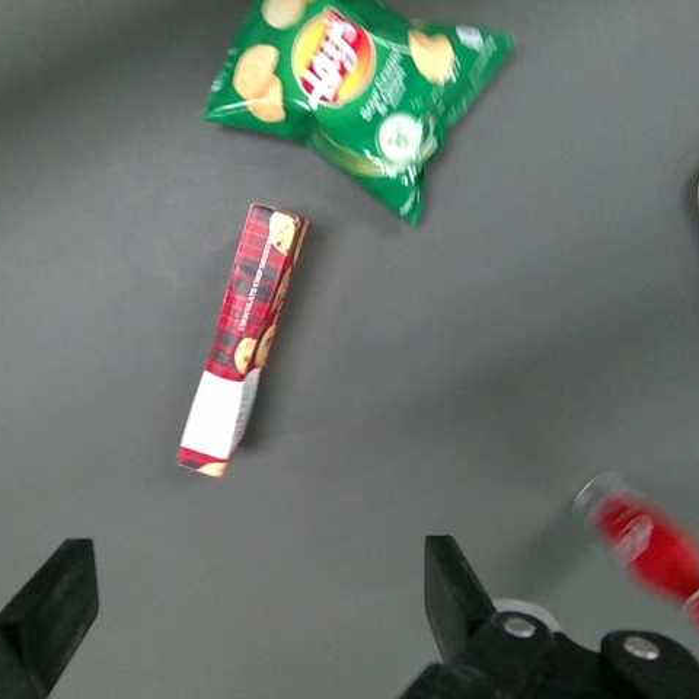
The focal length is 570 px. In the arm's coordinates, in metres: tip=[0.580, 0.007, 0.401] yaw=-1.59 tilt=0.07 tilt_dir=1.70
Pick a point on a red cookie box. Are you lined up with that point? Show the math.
Red cookie box: pixel (241, 340)
Where the gripper would land: (312, 339)
Error right in the image ~ -0.055 m
Error up in the image ~ 0.012 m
Image right, in the arm's axes = (cos(yaw), sin(yaw)) = (cos(-1.59), sin(-1.59)) = (-0.019, -1.000)
Image up, in the arm's axes = (-sin(yaw), cos(yaw)) = (1.000, -0.019)
Move = error right * image right + error up * image up = -0.055 * (-0.019, -1.000) + 0.012 * (1.000, -0.019) = (0.013, 0.055) m
Target = tip + move = (0.580, 0.007) + (0.013, 0.055) = (0.593, 0.062) m
Length of the move = sqrt(0.013**2 + 0.055**2) = 0.057 m
Lined up (within 0.02 m)? 0.057 >= 0.02, so no
